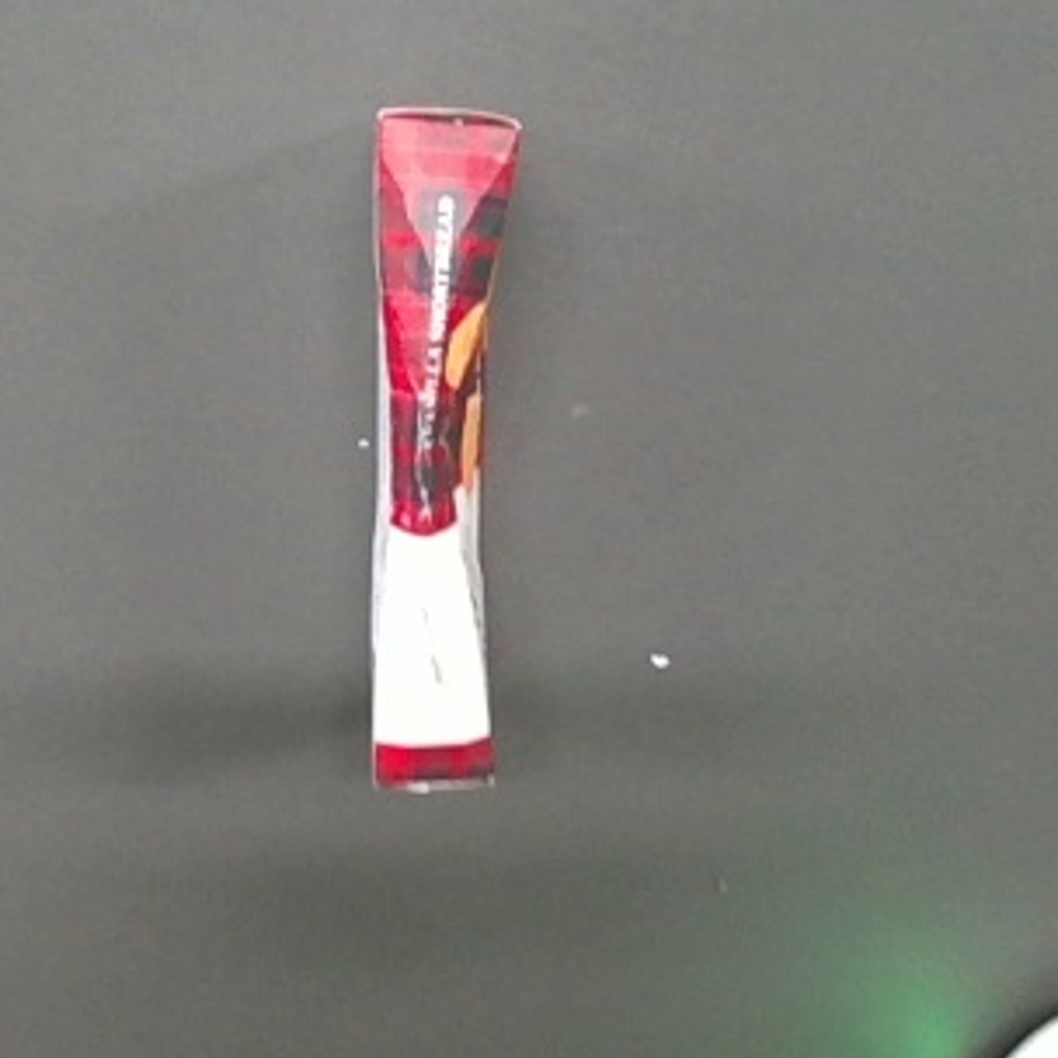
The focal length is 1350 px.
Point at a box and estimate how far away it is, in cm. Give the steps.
Position in the image: (440, 457)
Endpoints: (419, 788), (448, 113)
Span in the image = sqrt((448 - 419)^2 + (788 - 113)^2) = 676 px
Actual span ≈ 21.2 cm
Depth = focal length * actual span / span in the image = 1350 * 21.2 / 676 = 42.3 cm
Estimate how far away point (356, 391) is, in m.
0.509
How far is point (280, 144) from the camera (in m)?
0.477
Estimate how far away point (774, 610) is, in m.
0.553
